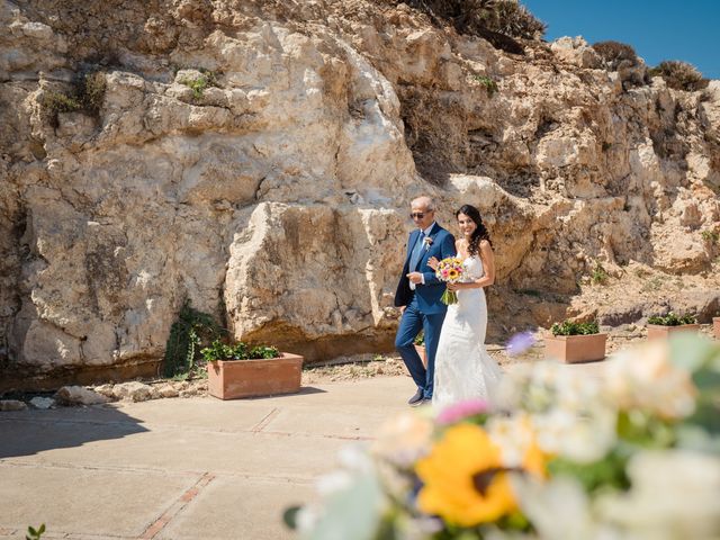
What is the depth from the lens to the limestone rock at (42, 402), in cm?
614.5
